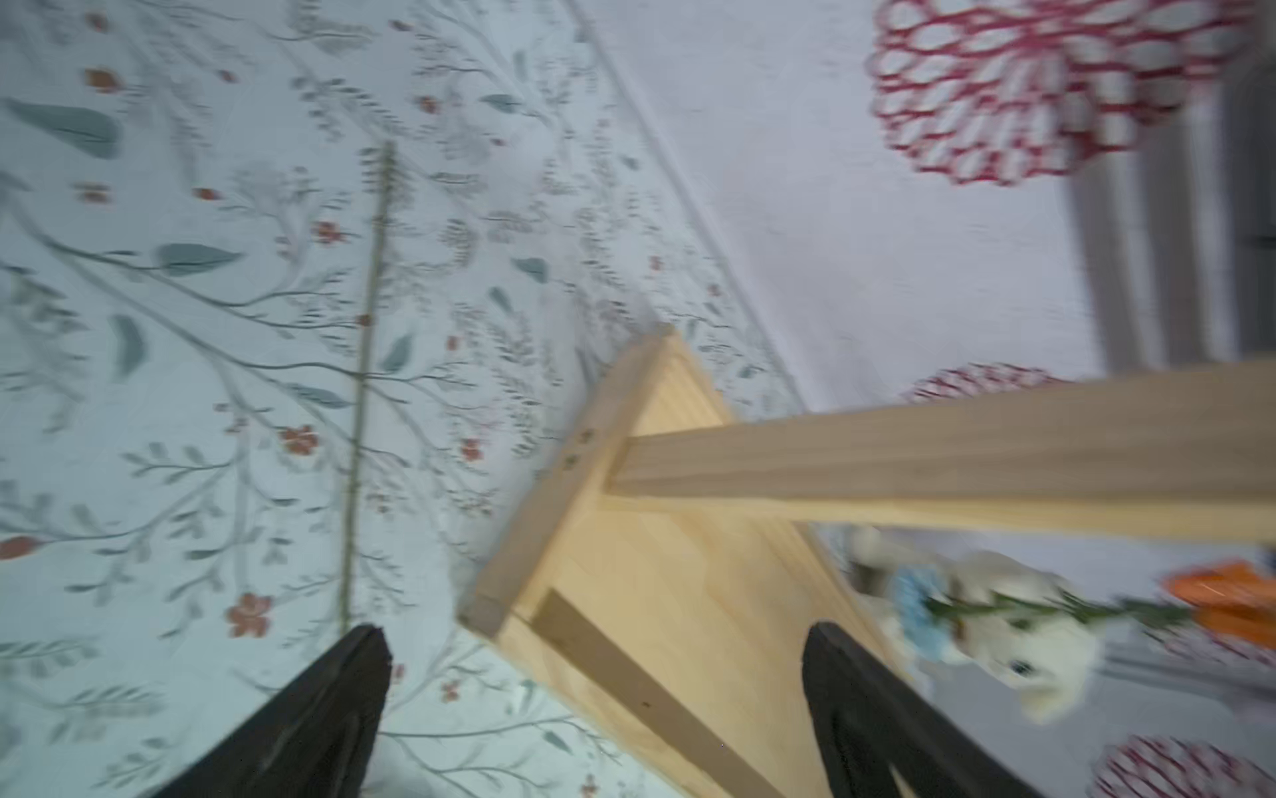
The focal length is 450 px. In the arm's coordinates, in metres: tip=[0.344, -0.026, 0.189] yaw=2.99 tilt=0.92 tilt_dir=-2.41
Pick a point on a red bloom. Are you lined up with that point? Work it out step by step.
Red bloom: at (246, 616)
Where the gripper would land if lowered vertically: (380, 555)
Offset right in the image ≈ -0.054 m
Offset up in the image ≈ -0.020 m
Image right, in the arm's axes = (cos(yaw), sin(yaw)) = (cos(2.99), sin(2.99)) = (-0.989, 0.151)
Image up, in the arm's axes = (-sin(yaw), cos(yaw)) = (-0.151, -0.989)
Move = offset right * image right + offset up * image up = -0.054 * (-0.989, 0.151) + (-0.020) * (-0.151, -0.989) = (0.056, 0.012) m
Goal = tip + move = (0.344, -0.026) + (0.056, 0.012) = (0.400, -0.014) m
Distance to move = sqrt(0.056^2 + 0.012^2) = 0.057 m
Lined up (within 0.02 m)? 0.057 >= 0.02, so no
